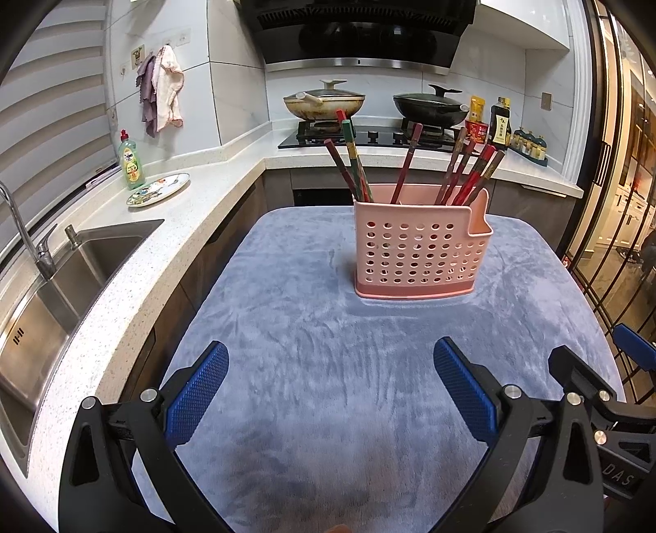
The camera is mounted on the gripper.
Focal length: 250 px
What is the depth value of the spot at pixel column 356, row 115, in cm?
The camera is 112.1 centimeters from the spot at pixel column 356, row 115.
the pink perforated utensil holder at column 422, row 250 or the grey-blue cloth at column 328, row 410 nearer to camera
The grey-blue cloth is closer to the camera.
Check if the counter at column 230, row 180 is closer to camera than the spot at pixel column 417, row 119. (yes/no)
Yes.
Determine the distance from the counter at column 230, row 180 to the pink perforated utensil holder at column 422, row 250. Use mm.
Close to 505 millimeters.
